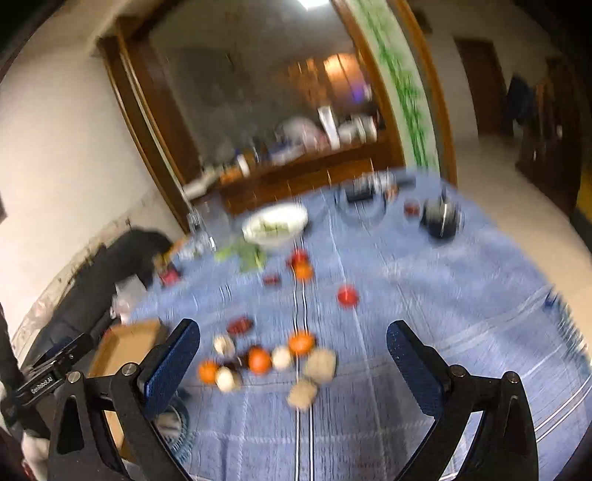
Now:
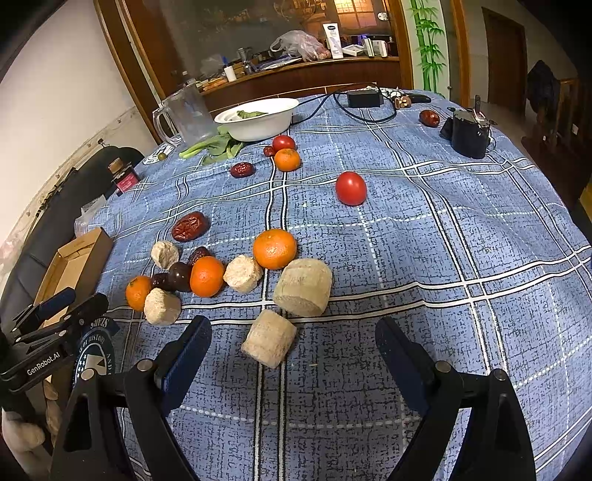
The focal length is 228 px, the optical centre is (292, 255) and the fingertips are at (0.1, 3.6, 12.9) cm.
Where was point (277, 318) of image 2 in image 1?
[306, 383]
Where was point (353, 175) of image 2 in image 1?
[349, 285]
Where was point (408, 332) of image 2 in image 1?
[381, 384]
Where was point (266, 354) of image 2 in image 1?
[301, 402]
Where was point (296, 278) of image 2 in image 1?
[315, 360]
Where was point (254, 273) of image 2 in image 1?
[290, 358]
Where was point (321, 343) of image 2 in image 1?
[332, 393]
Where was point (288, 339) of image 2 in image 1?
[312, 392]
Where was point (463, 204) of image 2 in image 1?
[426, 290]
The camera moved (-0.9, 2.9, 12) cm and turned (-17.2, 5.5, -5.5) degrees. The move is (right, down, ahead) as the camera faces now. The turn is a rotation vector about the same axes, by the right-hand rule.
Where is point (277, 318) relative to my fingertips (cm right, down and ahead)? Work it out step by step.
In image 1: (306, 383)
Lens distortion: too large to triangulate
Depth ≈ 13.2 cm
Right of the camera ≈ -0.9 cm
Down from the camera ≈ 3.8 cm
Offset = (right, down, depth) − fingertips = (-0.9, 3.8, 13.2) − (0.1, 3.6, 12.9) = (-1.0, 0.2, 0.3) cm
If I closed now, would that point be between the fingertips? yes
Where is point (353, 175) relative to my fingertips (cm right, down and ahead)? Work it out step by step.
In image 1: (349, 285)
Lens distortion: too large to triangulate
Depth ≈ 19.4 cm
Right of the camera ≈ 5.6 cm
Down from the camera ≈ -7.3 cm
Offset = (right, down, depth) − fingertips = (5.6, -7.3, 19.4) − (0.1, 3.6, 12.9) = (5.5, -10.9, 6.5) cm
If I closed now, would that point be between the fingertips? no
